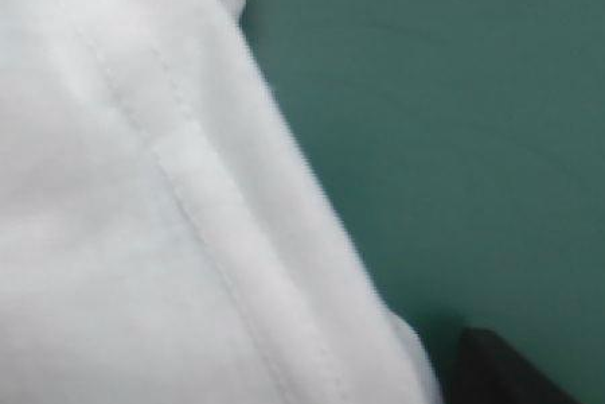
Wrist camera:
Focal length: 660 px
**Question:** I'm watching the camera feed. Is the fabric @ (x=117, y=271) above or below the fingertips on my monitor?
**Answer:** above

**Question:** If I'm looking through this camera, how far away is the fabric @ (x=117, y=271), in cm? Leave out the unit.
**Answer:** 9.8

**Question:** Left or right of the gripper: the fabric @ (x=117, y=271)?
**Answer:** left

